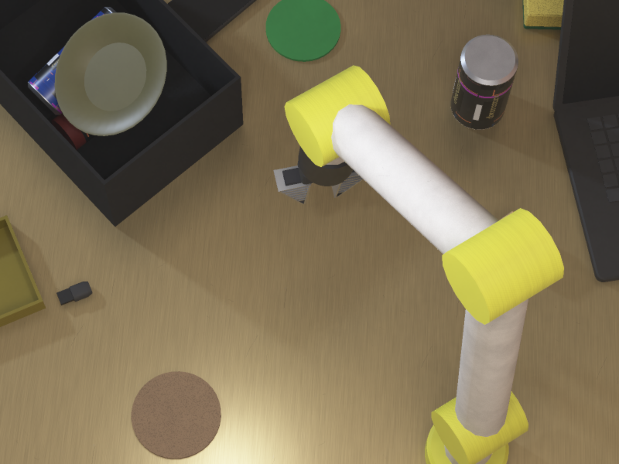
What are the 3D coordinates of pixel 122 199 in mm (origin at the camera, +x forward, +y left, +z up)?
(1747, 213, 37)

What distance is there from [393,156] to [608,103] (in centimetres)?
59.8

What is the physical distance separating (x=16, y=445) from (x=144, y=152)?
0.353m

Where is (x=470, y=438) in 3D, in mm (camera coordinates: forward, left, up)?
(1528, -160, -206)

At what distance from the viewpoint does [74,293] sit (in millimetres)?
1744

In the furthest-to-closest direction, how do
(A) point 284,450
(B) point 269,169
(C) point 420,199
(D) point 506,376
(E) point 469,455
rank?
(B) point 269,169 → (A) point 284,450 → (E) point 469,455 → (D) point 506,376 → (C) point 420,199

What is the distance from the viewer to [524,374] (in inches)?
68.09

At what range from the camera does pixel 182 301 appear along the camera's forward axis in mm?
1756

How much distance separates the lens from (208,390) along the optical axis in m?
1.712

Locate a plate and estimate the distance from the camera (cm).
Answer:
(111, 74), 175.0 cm

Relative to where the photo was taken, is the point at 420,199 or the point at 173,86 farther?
the point at 173,86

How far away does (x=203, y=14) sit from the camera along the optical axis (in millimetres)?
1891

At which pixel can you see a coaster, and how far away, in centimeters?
[302,29], 189.1 centimeters

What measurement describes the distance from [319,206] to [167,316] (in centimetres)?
22.2

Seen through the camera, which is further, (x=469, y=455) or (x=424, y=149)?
(x=424, y=149)

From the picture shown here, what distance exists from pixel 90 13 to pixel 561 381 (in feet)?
2.386

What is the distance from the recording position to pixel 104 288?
1.761 meters

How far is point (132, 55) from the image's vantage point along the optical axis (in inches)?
68.65

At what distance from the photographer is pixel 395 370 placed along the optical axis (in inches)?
68.07
